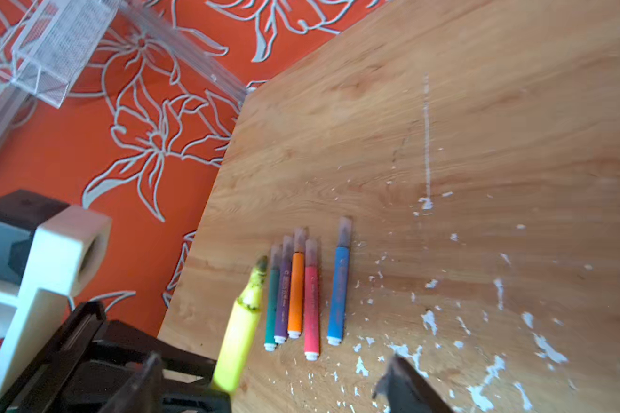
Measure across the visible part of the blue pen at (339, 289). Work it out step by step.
Physical span ≈ 13.6 cm
Edge pixels: (334, 345), (346, 217)
Span in the image = √((346 − 334)² + (345 − 217)²) = 129 px
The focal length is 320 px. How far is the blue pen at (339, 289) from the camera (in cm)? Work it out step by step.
Distance from the camera = focal length × physical span ÷ span in the image = 320 × 13.6 ÷ 129 = 33.7 cm
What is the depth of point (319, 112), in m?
0.557
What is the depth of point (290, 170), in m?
0.549
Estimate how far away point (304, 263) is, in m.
0.420
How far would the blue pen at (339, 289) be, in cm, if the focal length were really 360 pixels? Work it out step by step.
Distance from the camera = focal length × physical span ÷ span in the image = 360 × 13.6 ÷ 129 = 38.0 cm
